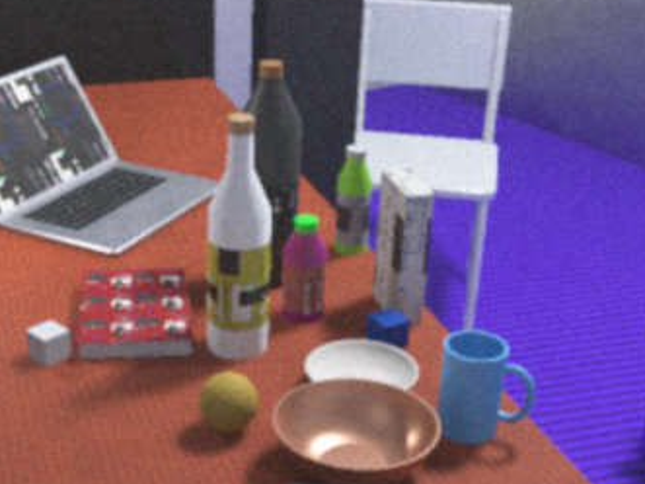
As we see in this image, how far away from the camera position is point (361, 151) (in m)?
1.639

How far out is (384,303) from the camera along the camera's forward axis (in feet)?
4.999

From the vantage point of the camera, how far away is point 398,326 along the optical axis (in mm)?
1411

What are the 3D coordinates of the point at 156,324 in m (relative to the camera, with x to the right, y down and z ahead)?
(-0.211, 0.105, 1.407)

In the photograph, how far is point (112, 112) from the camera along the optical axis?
229.0cm

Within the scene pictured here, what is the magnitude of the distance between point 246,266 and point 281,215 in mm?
208

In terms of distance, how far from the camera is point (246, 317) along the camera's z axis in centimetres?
136.2

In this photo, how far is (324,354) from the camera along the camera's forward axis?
4.481ft

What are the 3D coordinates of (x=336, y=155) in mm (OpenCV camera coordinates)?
(33, -217, 2822)

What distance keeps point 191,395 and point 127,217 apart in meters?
0.527

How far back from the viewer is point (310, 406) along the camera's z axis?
122.8cm

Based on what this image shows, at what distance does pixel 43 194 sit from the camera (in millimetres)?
1815

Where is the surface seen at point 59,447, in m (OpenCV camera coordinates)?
(-0.287, 0.224, 1.188)

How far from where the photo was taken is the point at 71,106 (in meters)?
1.938
